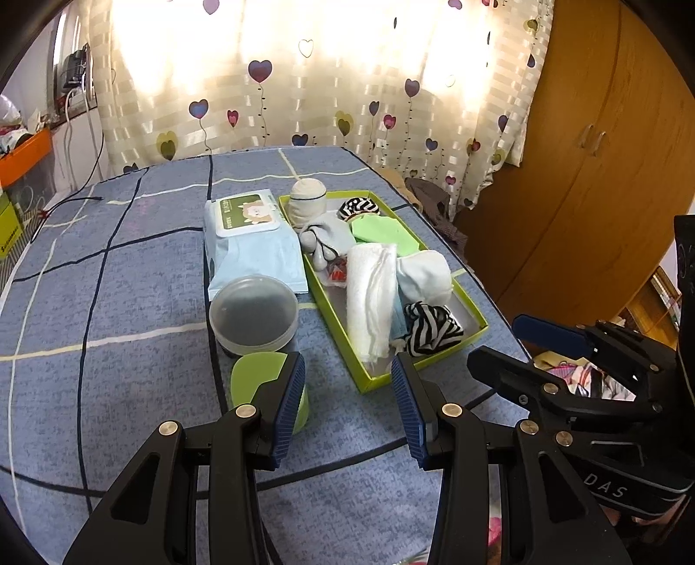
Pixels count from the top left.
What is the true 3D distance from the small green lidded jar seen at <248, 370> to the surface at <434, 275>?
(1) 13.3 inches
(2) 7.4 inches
2
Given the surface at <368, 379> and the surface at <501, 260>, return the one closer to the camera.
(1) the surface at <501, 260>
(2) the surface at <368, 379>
2
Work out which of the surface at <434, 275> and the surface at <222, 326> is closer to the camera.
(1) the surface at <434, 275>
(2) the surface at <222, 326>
2
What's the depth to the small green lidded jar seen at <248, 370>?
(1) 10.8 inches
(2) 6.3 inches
2
